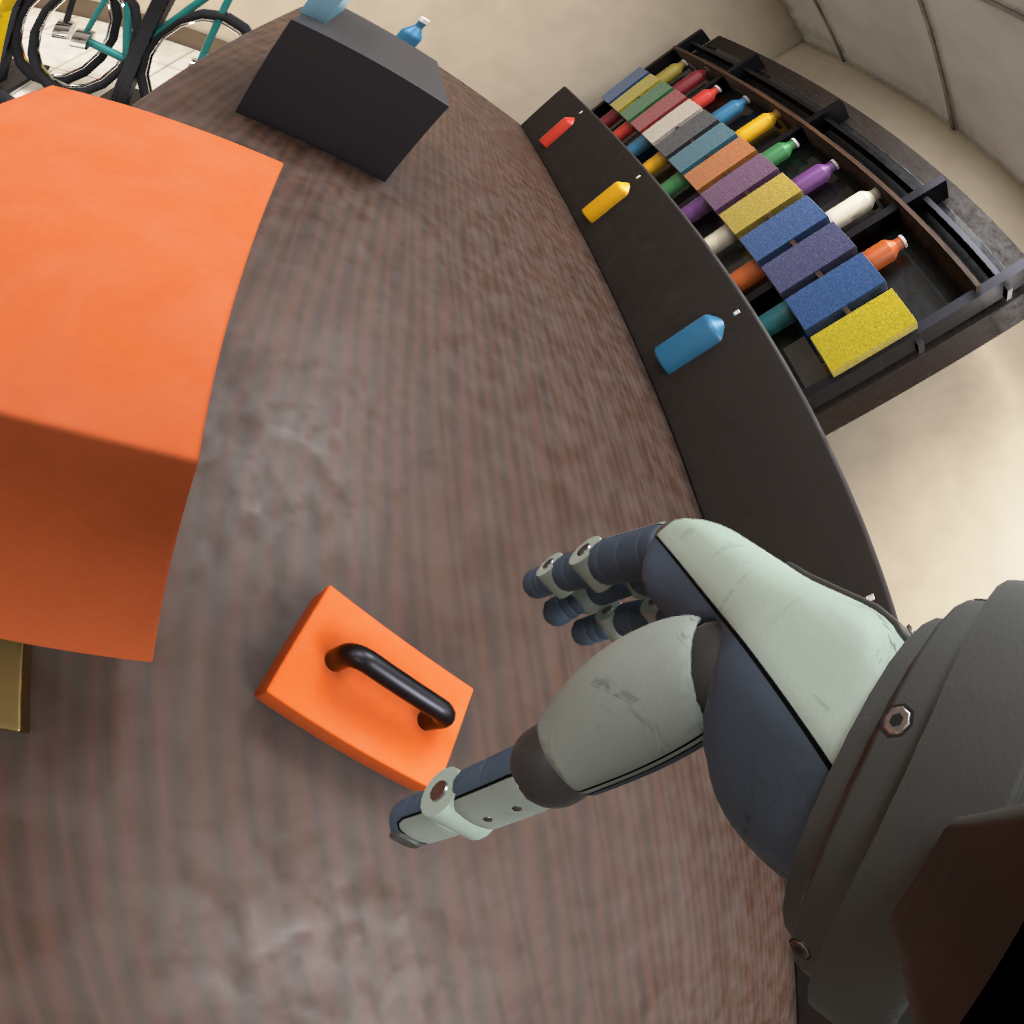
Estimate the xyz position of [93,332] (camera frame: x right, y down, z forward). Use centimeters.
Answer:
(-12.7, -5.5, 10.2)

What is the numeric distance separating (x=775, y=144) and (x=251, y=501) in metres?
2.85

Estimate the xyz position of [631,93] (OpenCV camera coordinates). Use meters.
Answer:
(0.869, -3.044, 2.535)

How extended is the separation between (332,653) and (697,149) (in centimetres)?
302.2

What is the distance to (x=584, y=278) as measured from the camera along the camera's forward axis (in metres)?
1.19

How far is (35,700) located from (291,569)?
21.2cm

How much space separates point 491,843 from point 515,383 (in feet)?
1.88

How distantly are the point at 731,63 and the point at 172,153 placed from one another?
371.9 cm

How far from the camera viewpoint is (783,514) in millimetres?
858

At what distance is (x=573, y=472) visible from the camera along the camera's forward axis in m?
0.69

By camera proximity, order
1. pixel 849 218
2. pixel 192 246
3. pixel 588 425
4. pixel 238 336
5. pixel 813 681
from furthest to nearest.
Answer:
pixel 849 218 → pixel 588 425 → pixel 238 336 → pixel 192 246 → pixel 813 681

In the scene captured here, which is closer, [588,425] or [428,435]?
[428,435]

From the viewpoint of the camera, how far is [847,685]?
0.161 feet

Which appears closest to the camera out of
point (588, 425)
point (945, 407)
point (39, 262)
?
point (39, 262)

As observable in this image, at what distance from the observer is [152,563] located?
0.445 feet

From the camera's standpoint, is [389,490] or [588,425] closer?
[389,490]

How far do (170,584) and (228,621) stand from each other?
0.05m

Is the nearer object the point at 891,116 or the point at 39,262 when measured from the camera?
the point at 39,262

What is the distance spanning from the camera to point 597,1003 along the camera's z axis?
308 millimetres

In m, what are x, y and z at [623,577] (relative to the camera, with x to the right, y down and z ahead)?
(0.032, 0.019, 0.136)

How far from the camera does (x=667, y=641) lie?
0.249 feet

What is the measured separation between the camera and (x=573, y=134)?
5.196 ft

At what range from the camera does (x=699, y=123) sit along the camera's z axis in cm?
207.7
